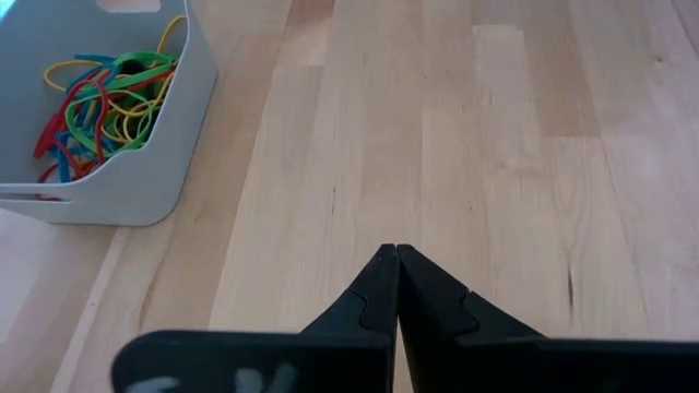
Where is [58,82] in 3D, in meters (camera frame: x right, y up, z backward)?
(-0.254, 0.102, -0.302)

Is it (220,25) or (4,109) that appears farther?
(220,25)

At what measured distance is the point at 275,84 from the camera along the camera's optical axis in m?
0.33

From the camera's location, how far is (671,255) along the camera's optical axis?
9.15 inches

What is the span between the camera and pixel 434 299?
70 millimetres

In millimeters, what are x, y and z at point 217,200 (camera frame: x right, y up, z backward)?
(-107, 0, -279)

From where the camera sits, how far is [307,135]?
0.30m

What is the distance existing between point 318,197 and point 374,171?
0.157 ft

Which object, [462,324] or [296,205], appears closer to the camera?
[462,324]

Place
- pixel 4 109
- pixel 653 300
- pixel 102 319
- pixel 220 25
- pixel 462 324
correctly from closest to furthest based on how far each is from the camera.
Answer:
pixel 462 324
pixel 653 300
pixel 102 319
pixel 4 109
pixel 220 25

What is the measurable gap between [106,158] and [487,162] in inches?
11.60

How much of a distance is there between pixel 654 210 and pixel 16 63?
49.2cm

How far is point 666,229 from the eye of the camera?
0.24 metres

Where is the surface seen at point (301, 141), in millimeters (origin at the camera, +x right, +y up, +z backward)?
(-43, 50, -298)

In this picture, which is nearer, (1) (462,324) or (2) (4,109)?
(1) (462,324)

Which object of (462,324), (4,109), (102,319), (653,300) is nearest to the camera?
(462,324)

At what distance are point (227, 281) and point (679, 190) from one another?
12.99 inches

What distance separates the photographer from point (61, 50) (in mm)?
310

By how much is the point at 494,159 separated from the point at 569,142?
62 mm

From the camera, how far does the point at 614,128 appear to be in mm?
279

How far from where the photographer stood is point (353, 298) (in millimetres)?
70

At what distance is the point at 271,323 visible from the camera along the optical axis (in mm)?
234

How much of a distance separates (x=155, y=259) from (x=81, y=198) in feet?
0.22
